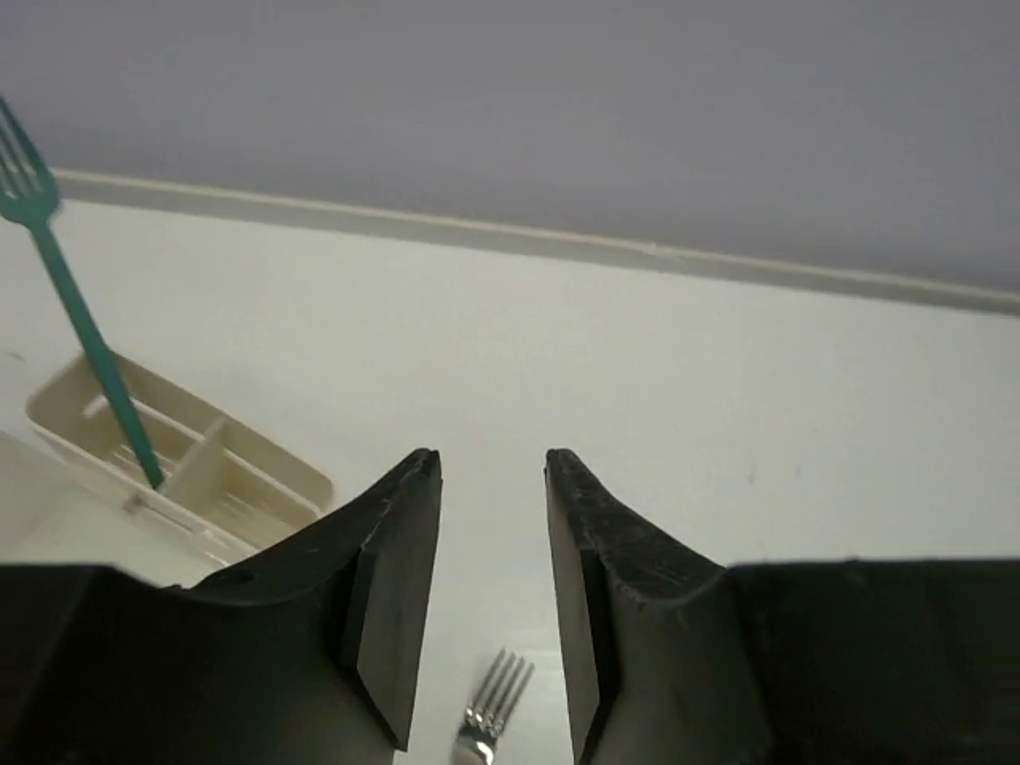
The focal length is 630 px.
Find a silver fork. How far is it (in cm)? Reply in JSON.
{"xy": [507, 676], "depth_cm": 37.4}
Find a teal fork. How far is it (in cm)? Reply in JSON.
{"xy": [29, 195], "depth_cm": 23.6}
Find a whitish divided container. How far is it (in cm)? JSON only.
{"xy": [235, 494], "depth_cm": 30.2}
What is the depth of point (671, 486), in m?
0.46
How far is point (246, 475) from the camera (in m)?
0.29
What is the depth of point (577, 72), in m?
0.42
